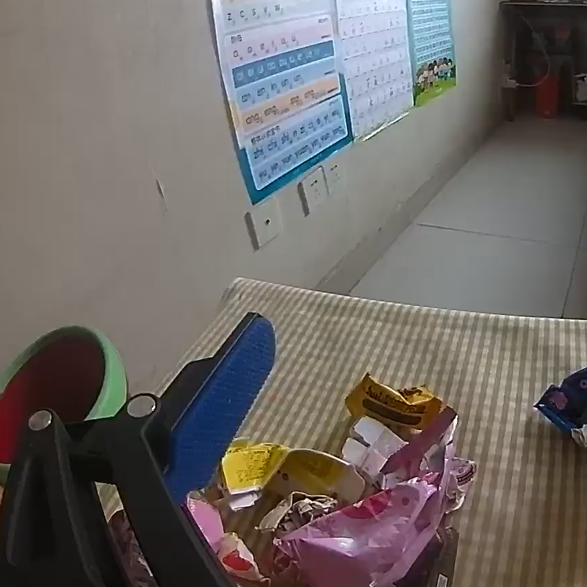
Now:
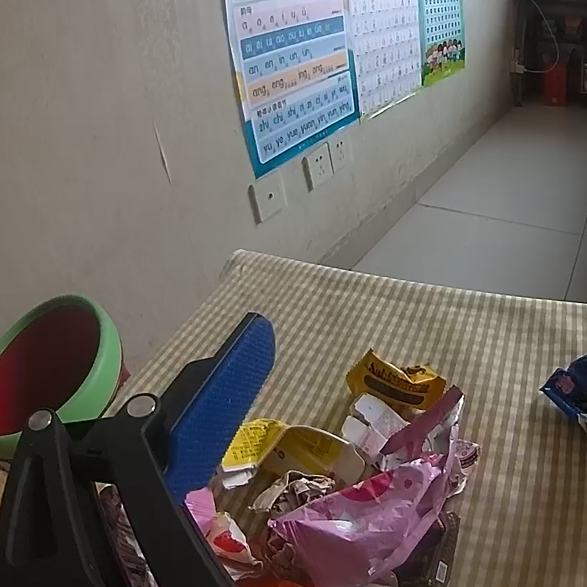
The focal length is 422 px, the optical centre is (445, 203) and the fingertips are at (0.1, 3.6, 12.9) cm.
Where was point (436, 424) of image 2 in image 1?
[432, 443]
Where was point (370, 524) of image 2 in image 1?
[370, 540]
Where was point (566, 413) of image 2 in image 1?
[560, 428]
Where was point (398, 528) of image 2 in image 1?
[396, 543]
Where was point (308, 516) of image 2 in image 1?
[311, 534]
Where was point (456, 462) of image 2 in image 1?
[452, 479]
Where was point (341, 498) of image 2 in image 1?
[342, 516]
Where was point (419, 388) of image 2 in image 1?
[416, 409]
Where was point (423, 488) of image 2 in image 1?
[420, 504]
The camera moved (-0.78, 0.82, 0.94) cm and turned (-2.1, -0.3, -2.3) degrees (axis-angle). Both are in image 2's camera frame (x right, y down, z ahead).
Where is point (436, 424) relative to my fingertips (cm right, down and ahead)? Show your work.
Same point in image 1: (432, 443)
Lens distortion: too large to triangulate
Depth ~ 24.7 cm
Right of the camera ~ -0.6 cm
Down from the camera ~ 14.4 cm
Offset = (right, down, depth) - fingertips = (-0.6, 14.4, 24.7) - (0.1, 3.6, 12.9) = (-0.7, 10.8, 11.8) cm
Between the fingers? no
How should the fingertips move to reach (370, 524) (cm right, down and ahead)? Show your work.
Same point in image 1: (370, 540)
Lens distortion: too large to triangulate
Depth ~ 16.0 cm
Right of the camera ~ -3.7 cm
Down from the camera ~ 15.8 cm
Offset = (right, down, depth) - fingertips = (-3.7, 15.8, 16.0) - (0.1, 3.6, 12.9) = (-3.8, 12.2, 3.1) cm
Between the fingers? no
